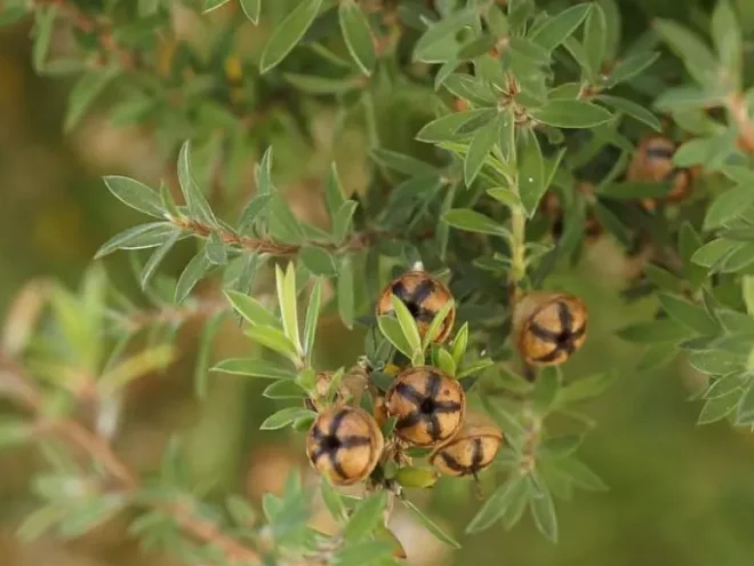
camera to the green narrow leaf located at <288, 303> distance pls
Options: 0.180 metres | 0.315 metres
0.180 metres
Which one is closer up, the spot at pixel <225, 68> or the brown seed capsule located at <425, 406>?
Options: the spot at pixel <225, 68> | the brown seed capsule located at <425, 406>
the brown seed capsule located at <425, 406>
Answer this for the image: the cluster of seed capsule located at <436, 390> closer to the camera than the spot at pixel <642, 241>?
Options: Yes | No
Yes
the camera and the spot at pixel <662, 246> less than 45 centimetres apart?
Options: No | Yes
Yes
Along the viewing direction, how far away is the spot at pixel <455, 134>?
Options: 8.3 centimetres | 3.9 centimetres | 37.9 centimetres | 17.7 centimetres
17.7 centimetres
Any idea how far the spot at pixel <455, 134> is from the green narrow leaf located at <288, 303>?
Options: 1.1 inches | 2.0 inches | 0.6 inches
1.1 inches
